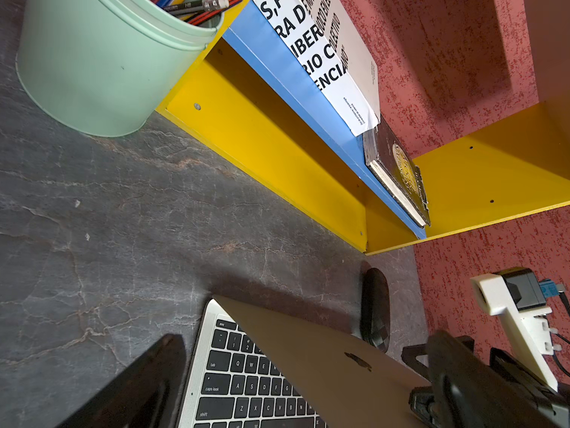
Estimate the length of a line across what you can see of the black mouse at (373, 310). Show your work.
Actual span ≈ 6.2 cm
Opposite edges: (361, 310), (390, 310)
Span in pixels = 390 - 361 = 29 px
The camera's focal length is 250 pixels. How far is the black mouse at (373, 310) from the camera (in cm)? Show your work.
Distance from the camera = focal length · actual span / span in pixels = 250 · 6.2 / 29 = 53.4 cm
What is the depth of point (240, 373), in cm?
28.1
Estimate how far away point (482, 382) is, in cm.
6.8
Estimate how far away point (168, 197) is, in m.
0.29
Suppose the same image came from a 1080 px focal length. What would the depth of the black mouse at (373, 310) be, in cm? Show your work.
Distance from the camera = focal length · actual span / span in pixels = 1080 · 6.2 / 29 = 230.9 cm
